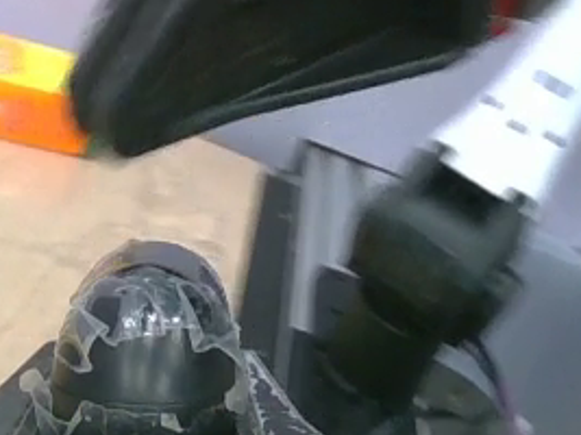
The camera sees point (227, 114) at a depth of 16.3 cm.
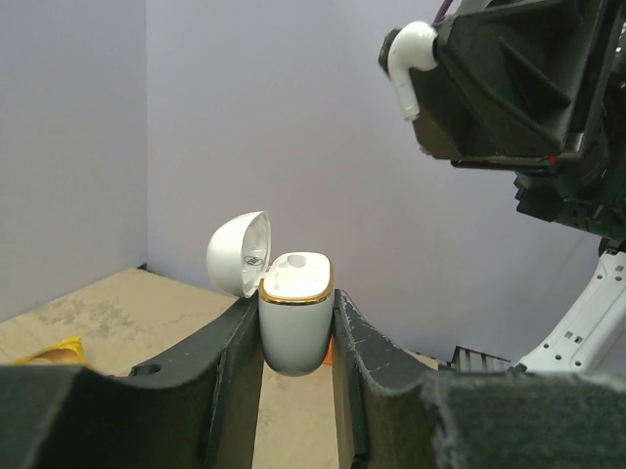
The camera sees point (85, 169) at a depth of 71.2 cm.
